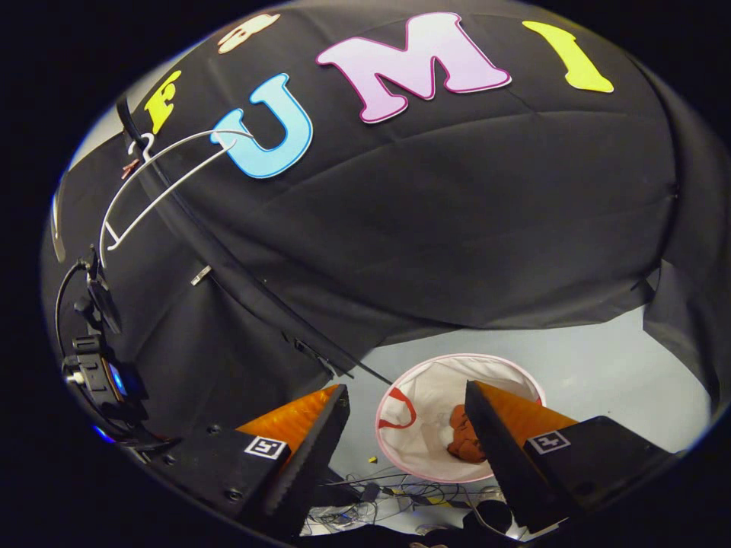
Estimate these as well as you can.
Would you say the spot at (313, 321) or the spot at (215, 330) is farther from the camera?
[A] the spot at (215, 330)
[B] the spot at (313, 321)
[B]

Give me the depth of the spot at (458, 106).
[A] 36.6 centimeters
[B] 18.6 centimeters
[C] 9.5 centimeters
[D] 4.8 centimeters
[A]

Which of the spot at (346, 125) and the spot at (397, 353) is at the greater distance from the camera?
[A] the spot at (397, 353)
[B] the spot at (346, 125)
[A]

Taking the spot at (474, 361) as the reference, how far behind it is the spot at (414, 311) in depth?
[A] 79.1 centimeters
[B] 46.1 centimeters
[B]

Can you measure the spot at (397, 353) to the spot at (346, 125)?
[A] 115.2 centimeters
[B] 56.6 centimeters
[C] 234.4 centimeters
[A]

